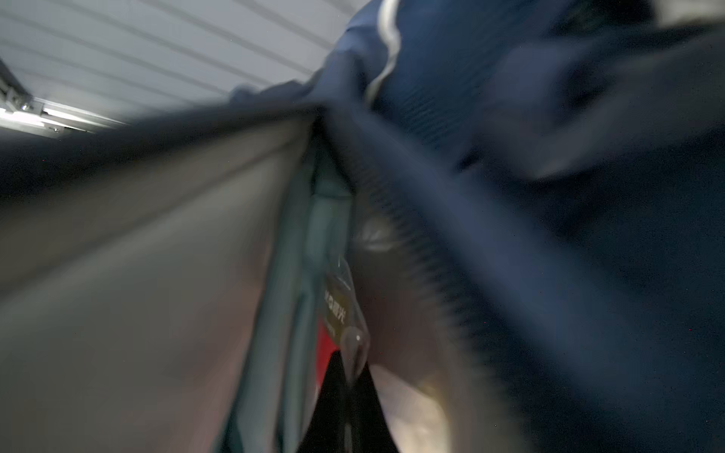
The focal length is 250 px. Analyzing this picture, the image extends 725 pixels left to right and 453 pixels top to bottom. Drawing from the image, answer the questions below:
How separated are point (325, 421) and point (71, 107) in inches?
28.07

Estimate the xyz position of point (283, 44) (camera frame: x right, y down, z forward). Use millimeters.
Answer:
(-95, -233, 362)

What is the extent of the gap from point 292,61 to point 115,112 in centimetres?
38.3

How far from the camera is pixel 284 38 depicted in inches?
13.93

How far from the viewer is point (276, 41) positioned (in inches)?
14.12

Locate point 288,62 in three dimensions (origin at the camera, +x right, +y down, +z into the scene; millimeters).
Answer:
(-95, -225, 391)

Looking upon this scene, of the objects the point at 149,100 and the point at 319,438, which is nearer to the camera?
the point at 319,438

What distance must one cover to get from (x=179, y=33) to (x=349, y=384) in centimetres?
45.2

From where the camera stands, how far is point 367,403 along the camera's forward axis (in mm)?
70

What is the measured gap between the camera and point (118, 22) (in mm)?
329

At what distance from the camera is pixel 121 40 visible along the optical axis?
35.3 cm

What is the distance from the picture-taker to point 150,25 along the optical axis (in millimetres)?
334

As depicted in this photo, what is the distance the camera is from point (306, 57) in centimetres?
38.2

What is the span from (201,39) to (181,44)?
0.111 feet

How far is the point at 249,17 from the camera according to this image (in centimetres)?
32.7
